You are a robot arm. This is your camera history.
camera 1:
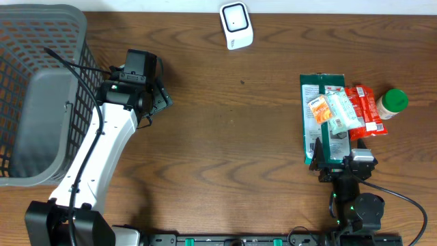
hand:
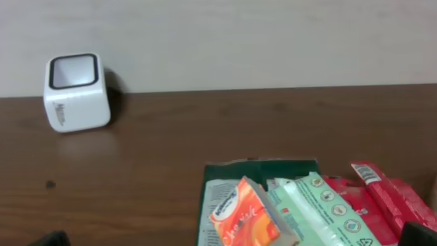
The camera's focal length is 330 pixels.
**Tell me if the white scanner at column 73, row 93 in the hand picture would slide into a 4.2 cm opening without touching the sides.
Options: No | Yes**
No

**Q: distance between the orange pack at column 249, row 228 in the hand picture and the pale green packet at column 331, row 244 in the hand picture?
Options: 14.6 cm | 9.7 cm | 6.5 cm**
6.5 cm

